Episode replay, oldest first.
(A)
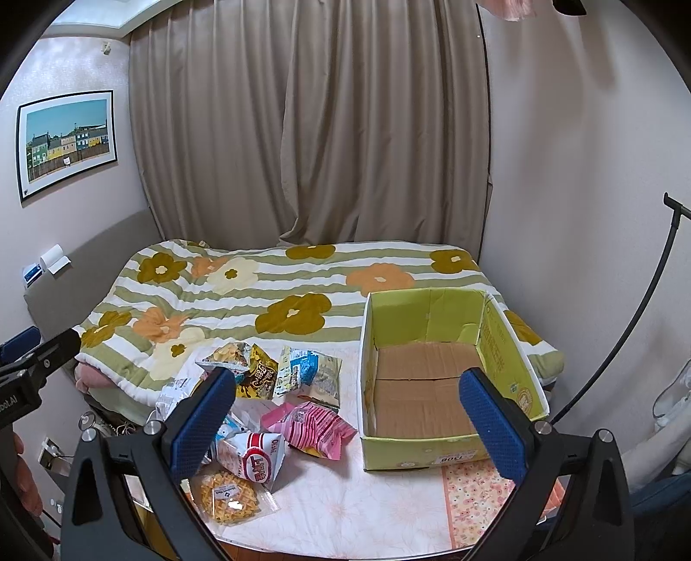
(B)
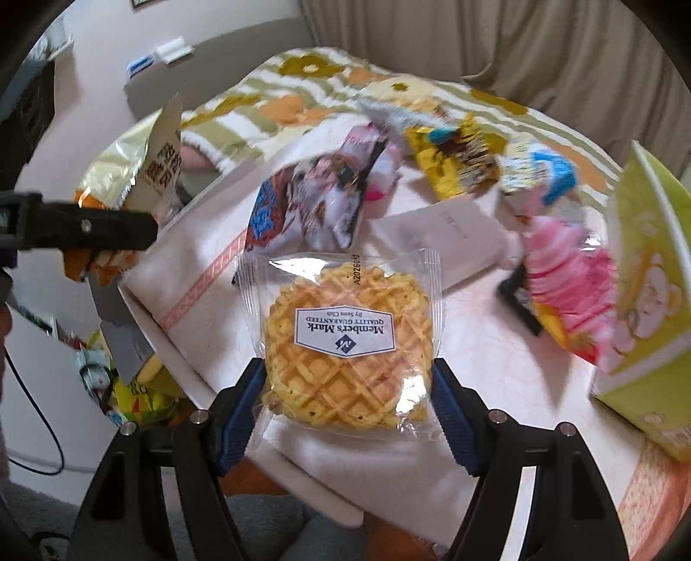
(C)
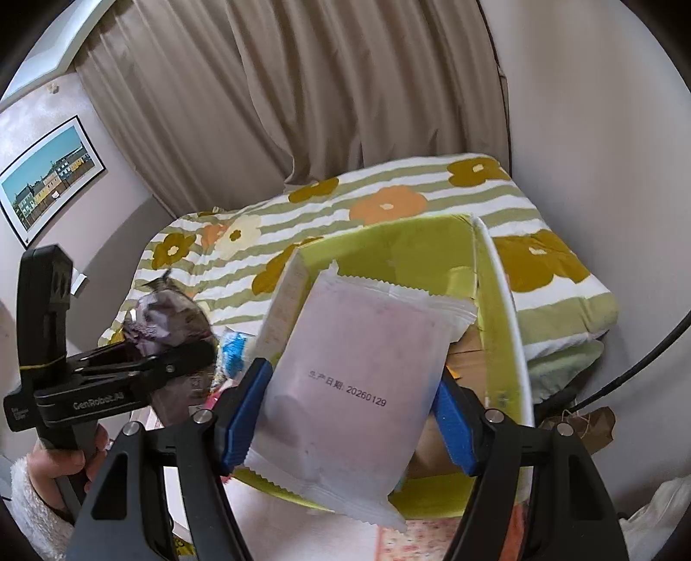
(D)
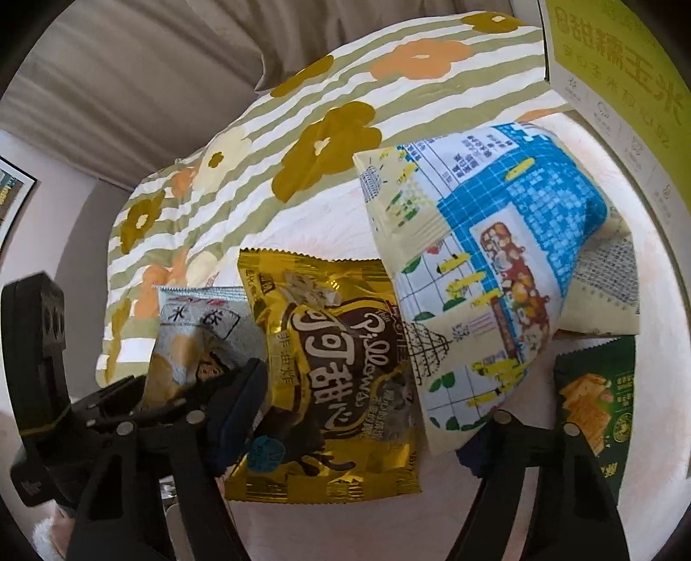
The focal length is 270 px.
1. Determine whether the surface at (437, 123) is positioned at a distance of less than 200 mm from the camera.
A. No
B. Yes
A
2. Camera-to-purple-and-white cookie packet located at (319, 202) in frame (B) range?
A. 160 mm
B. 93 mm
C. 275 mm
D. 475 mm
A
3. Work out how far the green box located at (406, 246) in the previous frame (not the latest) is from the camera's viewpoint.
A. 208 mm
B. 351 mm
B
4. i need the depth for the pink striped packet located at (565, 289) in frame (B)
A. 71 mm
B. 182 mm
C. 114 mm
C
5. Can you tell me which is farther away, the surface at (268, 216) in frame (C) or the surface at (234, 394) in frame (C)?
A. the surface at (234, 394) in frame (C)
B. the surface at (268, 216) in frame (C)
B
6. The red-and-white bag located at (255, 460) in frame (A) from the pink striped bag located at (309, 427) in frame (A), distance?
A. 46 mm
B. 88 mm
B
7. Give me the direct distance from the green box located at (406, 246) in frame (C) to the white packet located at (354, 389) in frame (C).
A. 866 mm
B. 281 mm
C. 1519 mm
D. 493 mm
B
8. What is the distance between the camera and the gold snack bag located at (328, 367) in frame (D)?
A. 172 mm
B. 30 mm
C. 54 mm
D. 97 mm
D
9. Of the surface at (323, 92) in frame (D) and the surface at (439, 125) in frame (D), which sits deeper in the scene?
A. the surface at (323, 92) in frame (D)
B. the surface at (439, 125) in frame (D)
A
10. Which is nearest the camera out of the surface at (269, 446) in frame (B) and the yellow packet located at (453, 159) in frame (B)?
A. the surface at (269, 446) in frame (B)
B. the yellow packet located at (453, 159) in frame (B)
A
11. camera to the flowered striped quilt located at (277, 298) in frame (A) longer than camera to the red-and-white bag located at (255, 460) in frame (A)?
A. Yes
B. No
A
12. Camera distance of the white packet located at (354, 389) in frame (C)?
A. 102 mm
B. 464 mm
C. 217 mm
A
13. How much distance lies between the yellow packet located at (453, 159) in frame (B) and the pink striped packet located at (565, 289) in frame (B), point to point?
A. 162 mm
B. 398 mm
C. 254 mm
A
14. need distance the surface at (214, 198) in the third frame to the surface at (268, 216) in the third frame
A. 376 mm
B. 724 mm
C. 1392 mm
B
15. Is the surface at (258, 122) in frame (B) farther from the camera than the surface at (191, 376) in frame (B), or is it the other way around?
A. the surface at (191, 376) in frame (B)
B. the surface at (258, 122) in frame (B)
B
